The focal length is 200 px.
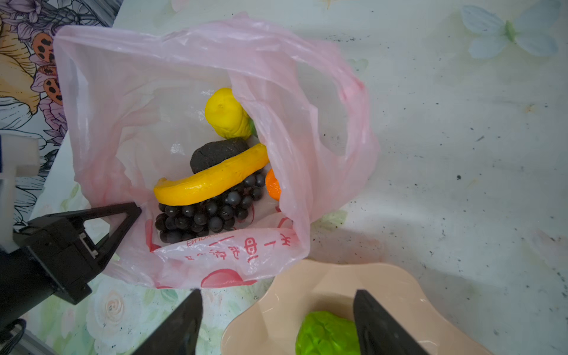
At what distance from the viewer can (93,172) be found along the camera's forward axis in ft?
0.720

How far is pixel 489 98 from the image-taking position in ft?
0.813

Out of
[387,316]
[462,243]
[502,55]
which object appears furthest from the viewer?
[502,55]

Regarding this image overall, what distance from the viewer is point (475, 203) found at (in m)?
0.228

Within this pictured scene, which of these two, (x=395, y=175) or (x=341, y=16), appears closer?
(x=395, y=175)

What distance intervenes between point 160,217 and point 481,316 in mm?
385

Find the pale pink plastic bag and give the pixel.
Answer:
(215, 58)

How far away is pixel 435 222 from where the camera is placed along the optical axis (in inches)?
9.23

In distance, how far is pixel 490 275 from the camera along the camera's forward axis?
0.695ft

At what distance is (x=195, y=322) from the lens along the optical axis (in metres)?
0.084

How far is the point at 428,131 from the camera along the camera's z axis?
25.7cm

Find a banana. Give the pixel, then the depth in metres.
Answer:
(211, 181), 0.235 metres

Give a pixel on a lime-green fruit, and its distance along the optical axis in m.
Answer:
(327, 335), 0.179 m

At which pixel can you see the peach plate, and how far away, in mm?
(353,282), 205 mm

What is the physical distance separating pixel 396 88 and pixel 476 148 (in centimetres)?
12.0

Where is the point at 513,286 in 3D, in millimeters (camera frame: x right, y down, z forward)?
(244, 95, 206)

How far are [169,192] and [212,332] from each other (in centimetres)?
18.8

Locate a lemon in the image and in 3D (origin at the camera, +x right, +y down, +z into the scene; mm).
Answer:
(227, 113), at (-71, -97, 276)

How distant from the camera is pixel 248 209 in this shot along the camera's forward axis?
29.1cm

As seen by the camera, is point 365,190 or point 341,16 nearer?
point 365,190

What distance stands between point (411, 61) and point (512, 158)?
0.167 m

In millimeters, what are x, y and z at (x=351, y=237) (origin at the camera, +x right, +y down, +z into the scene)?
(93, 59, 254)
